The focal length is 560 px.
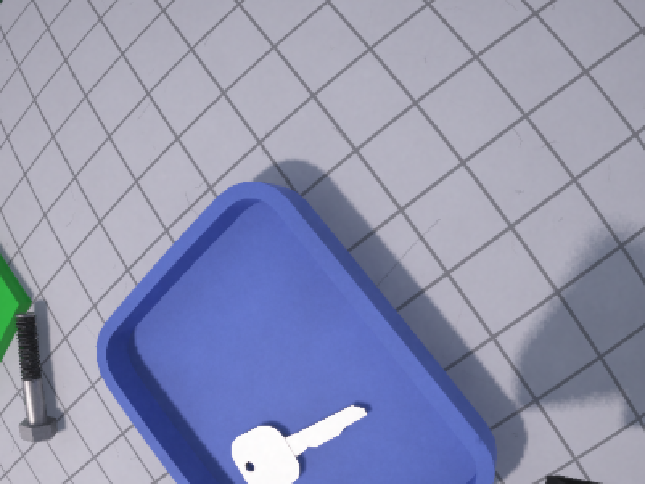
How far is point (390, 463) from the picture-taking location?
16.5 cm

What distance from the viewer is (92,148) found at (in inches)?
8.17

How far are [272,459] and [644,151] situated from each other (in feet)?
0.502

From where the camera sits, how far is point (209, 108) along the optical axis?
0.619ft

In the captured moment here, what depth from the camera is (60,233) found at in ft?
0.703

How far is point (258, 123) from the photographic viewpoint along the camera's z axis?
182 mm

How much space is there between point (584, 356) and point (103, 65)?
0.669ft

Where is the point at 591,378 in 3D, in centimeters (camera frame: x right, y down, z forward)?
(7.9, 3.9, 14.7)

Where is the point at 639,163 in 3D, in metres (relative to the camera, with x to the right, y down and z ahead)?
(0.091, -0.025, 0.142)

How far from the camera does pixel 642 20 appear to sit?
14.0cm

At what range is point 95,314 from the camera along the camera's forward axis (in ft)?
0.683

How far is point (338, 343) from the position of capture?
0.171m

